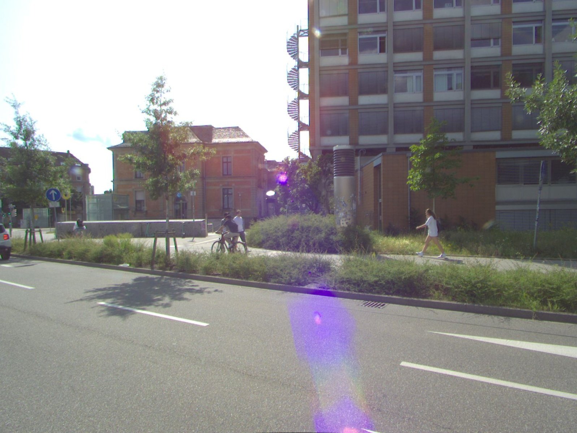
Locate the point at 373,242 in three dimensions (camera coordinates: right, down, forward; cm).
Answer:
(336, 97, 1386)

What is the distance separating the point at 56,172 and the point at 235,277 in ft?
48.7

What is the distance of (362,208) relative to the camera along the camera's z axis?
2805 cm

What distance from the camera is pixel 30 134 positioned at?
18.5 metres

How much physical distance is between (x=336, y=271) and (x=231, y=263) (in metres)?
2.99

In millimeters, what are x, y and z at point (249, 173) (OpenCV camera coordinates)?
(-5043, -5386, 46695)

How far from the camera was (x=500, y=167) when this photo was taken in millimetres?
20214

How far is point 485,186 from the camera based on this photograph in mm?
20212

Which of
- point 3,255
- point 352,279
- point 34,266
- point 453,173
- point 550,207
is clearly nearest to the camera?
point 352,279

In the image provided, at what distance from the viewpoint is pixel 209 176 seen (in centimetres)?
4740

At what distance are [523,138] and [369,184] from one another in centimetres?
1696

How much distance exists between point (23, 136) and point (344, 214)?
16808 mm

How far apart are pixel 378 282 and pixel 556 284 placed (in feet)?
10.4

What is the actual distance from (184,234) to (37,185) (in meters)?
10.2

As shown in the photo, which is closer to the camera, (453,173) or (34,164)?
(453,173)

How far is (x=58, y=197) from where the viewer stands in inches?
646

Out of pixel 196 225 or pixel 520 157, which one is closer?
pixel 520 157

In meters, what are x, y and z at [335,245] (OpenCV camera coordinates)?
(1.91, 1.11, 14.19)

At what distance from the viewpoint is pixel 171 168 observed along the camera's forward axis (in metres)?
11.8

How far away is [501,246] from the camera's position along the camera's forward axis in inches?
483

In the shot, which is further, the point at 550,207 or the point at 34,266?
the point at 550,207

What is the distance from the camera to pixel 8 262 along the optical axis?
1442cm

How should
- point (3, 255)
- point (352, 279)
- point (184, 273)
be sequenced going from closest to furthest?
point (352, 279)
point (184, 273)
point (3, 255)
